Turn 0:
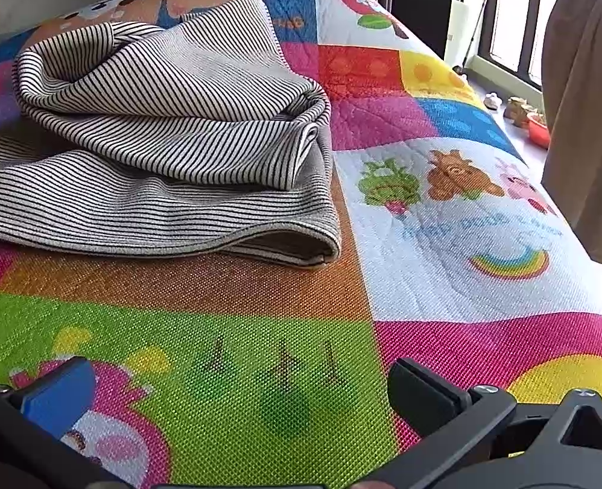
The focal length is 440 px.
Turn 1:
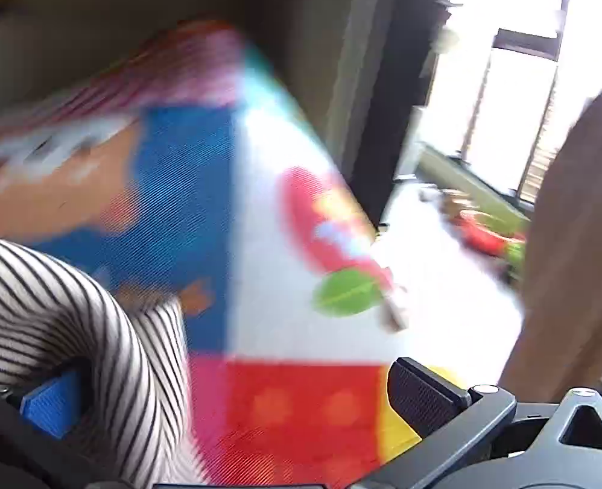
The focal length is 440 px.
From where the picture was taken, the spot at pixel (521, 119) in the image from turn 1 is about 238.3 cm away.
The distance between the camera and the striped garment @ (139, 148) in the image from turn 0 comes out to 28.9 cm.
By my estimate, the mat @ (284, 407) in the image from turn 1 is 23.7 cm from the camera.
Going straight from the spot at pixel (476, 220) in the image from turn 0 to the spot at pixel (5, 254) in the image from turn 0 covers 28.8 cm.
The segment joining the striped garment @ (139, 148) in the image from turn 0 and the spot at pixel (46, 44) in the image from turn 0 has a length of 12.3 cm.
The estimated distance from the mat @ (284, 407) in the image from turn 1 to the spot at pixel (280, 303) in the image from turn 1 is 5.9 cm.
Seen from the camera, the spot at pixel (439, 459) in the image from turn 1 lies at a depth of 6.8 cm.
